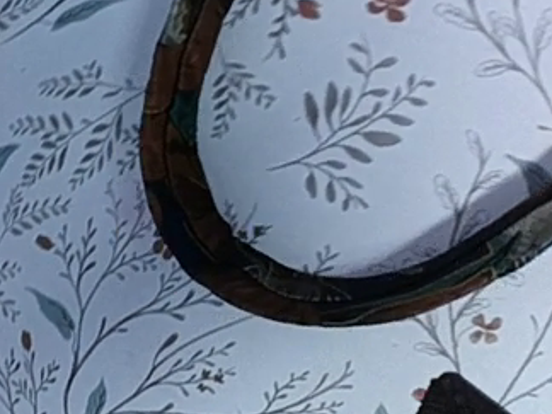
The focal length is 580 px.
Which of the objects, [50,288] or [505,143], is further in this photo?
[50,288]

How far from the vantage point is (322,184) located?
215mm

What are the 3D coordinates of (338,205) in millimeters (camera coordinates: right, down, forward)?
(23, 0, 214)

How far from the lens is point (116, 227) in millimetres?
240

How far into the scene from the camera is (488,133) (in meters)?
0.198

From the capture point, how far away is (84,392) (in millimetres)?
248

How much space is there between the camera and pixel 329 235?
0.706 feet

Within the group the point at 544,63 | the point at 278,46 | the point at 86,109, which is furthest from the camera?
the point at 86,109

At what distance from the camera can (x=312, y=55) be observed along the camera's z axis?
21.4 centimetres

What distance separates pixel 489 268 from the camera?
186mm

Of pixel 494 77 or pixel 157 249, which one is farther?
pixel 157 249

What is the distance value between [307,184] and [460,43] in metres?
0.077

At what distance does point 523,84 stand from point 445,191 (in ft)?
0.156

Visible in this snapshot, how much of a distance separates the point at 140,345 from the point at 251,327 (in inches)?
1.98

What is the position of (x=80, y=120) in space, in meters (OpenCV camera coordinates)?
(-0.086, -0.038, 0.243)

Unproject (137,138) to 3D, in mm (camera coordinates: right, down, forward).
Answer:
(-58, -28, 236)

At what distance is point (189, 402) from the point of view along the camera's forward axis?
9.18 inches

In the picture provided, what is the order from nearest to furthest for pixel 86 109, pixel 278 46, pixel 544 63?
pixel 544 63 < pixel 278 46 < pixel 86 109

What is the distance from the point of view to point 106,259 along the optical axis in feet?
0.794

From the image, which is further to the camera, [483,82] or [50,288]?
[50,288]

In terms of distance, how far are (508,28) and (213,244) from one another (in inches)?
5.34

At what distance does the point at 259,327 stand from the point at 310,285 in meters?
0.028

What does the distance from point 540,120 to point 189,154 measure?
134mm
